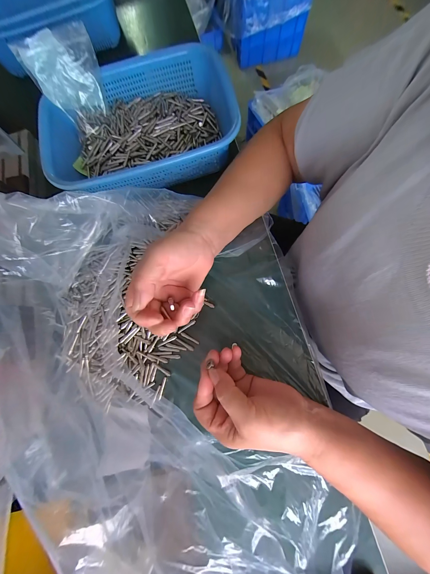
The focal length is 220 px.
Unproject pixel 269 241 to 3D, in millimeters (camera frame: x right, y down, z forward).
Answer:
(83, -69, 331)

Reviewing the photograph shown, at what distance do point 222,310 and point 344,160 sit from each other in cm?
22.8

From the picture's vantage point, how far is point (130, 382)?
0.961 feet

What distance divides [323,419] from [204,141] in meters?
0.42

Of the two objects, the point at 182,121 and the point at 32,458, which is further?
the point at 182,121

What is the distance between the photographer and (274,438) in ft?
0.66

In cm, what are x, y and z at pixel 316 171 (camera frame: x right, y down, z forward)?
(12.9, -14.6, 27.7)

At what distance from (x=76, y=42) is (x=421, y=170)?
461mm

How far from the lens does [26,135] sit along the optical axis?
0.40m

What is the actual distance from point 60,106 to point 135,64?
13.7cm

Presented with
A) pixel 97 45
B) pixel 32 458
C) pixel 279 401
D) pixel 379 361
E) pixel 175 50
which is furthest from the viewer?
pixel 97 45

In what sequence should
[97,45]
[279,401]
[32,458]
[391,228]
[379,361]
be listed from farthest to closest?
[97,45] > [32,458] > [279,401] > [379,361] > [391,228]

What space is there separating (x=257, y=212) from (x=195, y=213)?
0.10 metres

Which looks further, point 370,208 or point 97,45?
point 97,45

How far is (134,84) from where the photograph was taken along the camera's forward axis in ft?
1.24

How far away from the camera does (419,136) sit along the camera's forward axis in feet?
0.52

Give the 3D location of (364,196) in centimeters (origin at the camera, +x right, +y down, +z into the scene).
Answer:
(13.3, -8.0, 19.6)

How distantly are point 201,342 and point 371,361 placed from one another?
19.3 centimetres

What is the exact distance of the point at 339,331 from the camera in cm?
23.5

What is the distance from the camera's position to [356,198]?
0.20 meters

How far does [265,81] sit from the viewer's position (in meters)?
1.53

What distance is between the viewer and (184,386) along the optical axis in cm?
29.5
